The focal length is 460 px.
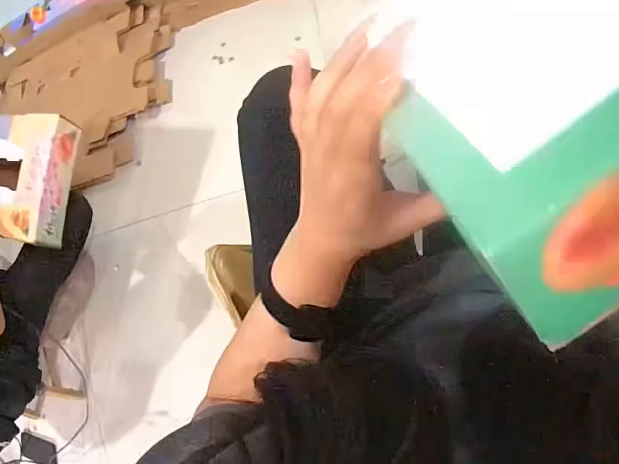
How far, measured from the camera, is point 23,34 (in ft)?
4.369

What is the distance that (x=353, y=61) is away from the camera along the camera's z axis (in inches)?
8.69

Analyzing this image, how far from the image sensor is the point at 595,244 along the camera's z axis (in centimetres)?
13.4

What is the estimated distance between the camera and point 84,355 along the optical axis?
1.042 m

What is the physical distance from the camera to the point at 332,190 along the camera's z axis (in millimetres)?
259

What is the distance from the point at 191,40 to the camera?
51.52 inches

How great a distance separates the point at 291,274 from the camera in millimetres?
320

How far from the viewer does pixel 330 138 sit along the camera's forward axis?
234mm
